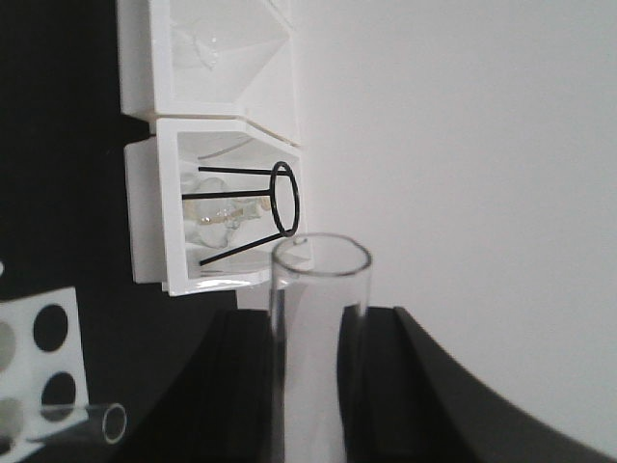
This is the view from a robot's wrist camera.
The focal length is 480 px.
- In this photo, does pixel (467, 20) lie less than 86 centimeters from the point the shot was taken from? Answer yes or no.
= yes
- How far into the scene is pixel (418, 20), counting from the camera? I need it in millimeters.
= 591
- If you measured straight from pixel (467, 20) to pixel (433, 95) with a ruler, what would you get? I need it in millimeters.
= 96
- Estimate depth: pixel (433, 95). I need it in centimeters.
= 58.7
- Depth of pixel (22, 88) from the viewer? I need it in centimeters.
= 33.1
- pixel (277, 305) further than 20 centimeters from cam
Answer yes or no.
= no
